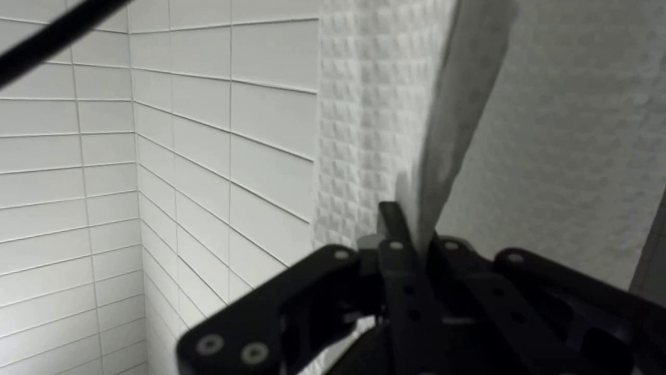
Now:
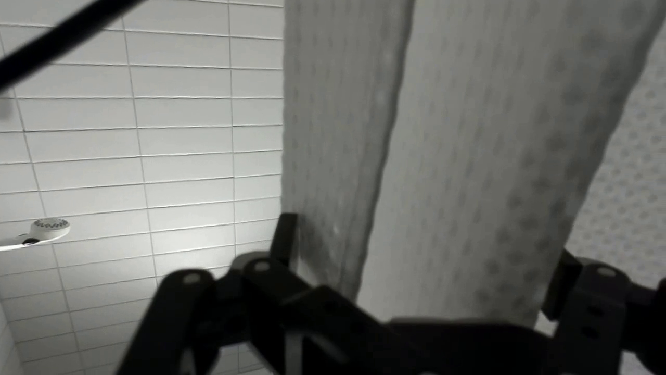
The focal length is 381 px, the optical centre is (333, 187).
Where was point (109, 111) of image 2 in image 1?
out of view
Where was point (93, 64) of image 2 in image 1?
out of view
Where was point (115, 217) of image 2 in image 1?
out of view
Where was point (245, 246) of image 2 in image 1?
[0, 371]
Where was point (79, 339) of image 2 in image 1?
out of view
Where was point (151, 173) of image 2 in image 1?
out of view
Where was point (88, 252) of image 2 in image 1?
out of view
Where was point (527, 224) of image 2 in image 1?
moved
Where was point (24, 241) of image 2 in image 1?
out of view
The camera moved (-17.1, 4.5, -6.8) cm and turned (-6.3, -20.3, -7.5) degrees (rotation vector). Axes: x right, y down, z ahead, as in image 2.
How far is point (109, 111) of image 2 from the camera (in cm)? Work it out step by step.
In image 1: out of view, so can't triangulate
Estimated depth ≈ 92.0 cm
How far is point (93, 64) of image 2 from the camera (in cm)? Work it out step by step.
In image 1: out of view, so can't triangulate
Estimated depth ≈ 87.4 cm
